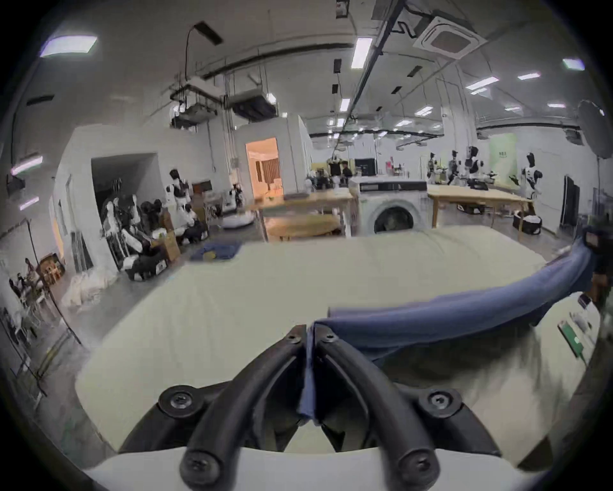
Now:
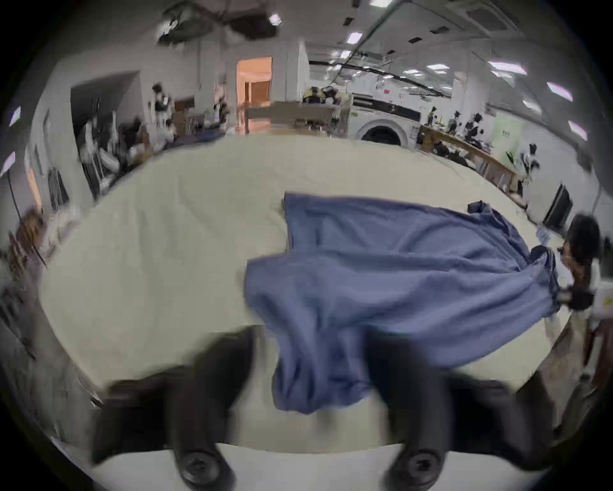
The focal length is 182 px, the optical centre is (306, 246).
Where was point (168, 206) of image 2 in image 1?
[205, 370]
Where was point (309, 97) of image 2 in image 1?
[317, 179]
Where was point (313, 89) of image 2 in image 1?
[320, 170]
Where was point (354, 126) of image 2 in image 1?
[366, 214]
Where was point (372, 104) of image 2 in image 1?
[378, 186]
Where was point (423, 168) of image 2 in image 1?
[440, 268]
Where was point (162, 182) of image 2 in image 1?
[190, 325]
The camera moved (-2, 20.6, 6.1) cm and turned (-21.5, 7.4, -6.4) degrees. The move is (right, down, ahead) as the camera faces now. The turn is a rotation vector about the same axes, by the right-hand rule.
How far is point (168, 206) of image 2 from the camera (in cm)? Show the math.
Match in image 1: (205, 370)
Lens distortion: too large to triangulate
Depth: about 29.1 cm
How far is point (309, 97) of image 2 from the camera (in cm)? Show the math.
Match in image 1: (317, 179)
Lens distortion: too large to triangulate
Depth: about 201.6 cm
